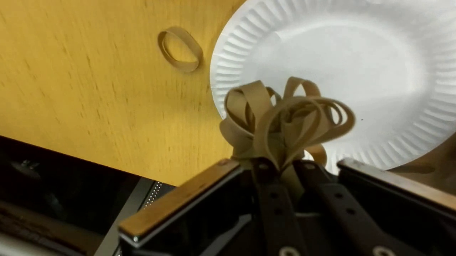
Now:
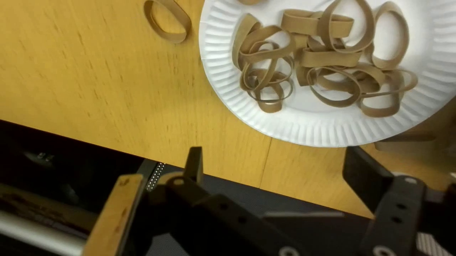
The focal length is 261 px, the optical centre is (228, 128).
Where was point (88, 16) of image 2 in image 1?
[99, 41]
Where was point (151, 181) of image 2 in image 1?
[149, 201]
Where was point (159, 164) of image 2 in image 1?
[157, 183]
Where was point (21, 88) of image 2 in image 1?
[20, 105]
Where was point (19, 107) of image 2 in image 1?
[15, 122]
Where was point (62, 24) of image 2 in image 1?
[71, 47]
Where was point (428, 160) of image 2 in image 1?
hidden
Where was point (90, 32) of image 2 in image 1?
[99, 56]
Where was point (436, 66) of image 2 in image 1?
[436, 106]
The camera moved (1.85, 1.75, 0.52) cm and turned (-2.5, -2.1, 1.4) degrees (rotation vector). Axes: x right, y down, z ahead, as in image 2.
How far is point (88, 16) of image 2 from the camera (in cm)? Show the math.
Match in image 1: (99, 41)
Lens distortion: small
With the camera's turn undone = (99, 41) rotated by (2.5, 2.1, -1.4) degrees = (107, 33)
Shift in x = 107 - 88 = 19 px
Pixels from centre = 107 - 228 = -121 px
Depth = (focal length * move right - pixels from centre * move ahead) / shift = (261 * 1.85 - (-121) * 0.52) / 19 = (482.85 - (-62.92)) / 19 = 545.77 / 19 = 28.7 cm
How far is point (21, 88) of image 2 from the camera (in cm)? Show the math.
Match in image 1: (20, 105)
Lens distortion: small
With the camera's turn undone = (20, 105) rotated by (2.5, 2.1, -1.4) degrees = (34, 99)
Shift in x = 34 - 21 = 13 px
Pixels from centre = 34 - 228 = -194 px
Depth = (focal length * move right - pixels from centre * move ahead) / shift = (261 * 1.85 - (-194) * 0.52) / 13 = (482.85 - (-100.88)) / 13 = 583.73 / 13 = 44.9 cm
